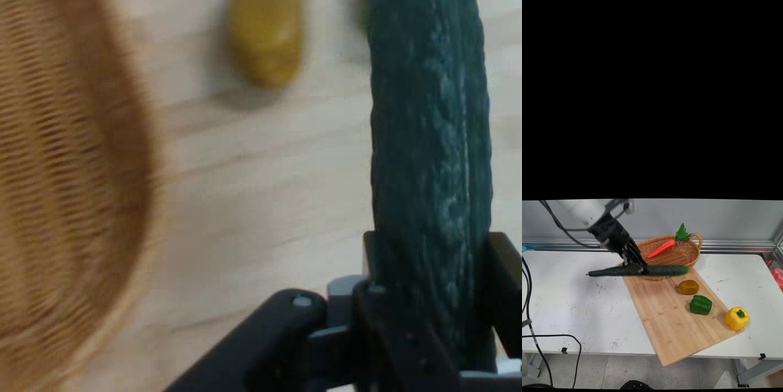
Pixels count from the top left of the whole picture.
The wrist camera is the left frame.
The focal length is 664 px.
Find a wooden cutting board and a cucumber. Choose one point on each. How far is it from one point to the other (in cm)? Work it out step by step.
Wooden cutting board: at (283, 183), depth: about 42.6 cm
Cucumber: at (427, 115), depth: about 16.0 cm
Offset across the image: about 6.0 cm
Depth offset = 42.6 - 16.0 = 26.6 cm
Straight-line distance = sqrt(offset across the image^2 + depth offset^2) = sqrt(6.0^2 + 26.6^2) = 27.3 cm
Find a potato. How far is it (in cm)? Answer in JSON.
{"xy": [266, 19], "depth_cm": 40.2}
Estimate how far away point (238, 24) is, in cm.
40.2
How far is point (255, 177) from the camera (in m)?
0.426
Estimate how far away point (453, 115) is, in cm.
16.0
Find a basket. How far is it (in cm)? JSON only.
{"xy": [52, 203], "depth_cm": 41.2}
